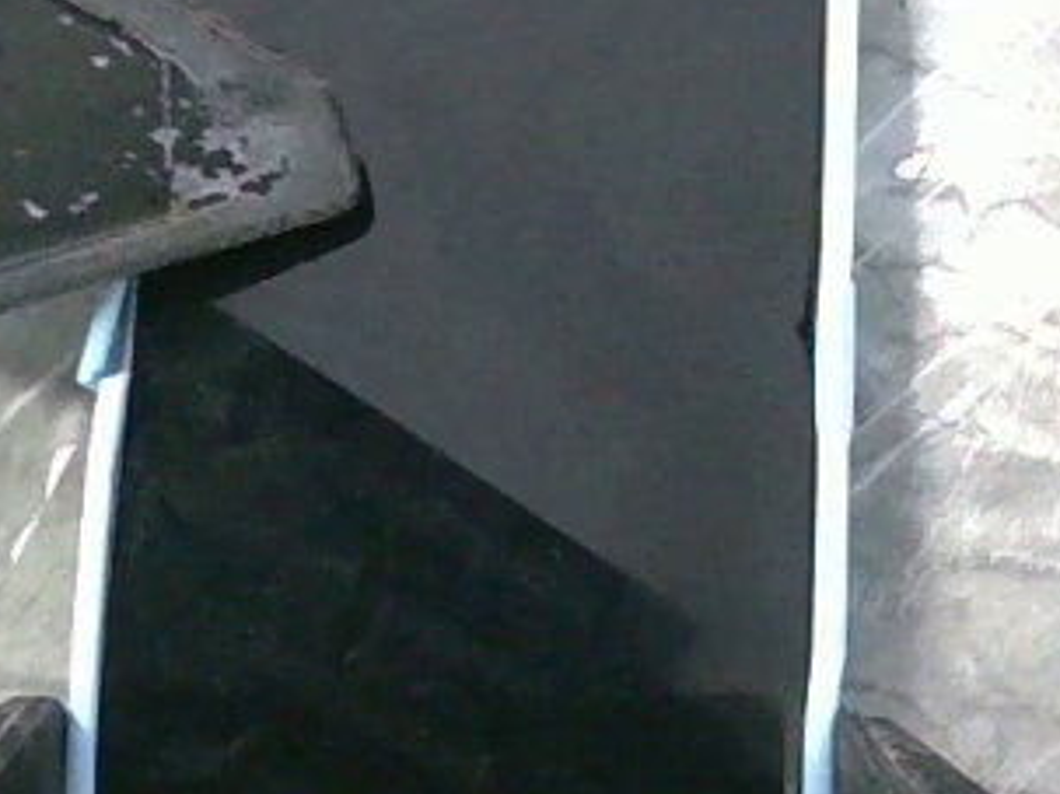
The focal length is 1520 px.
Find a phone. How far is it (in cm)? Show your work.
Location: (488, 543)
Endpoints: (78, 583), (847, 606)
Size in pixels = √((847 − 78)² + (606 − 583)²) = 769 px
True size ≈ 7.5 cm
Depth = focal length × true size / size in pixels = 1520 × 7.5 / 769 = 14.8 cm
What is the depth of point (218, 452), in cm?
15.0
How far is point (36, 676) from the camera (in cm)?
20.0
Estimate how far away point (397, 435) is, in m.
0.149
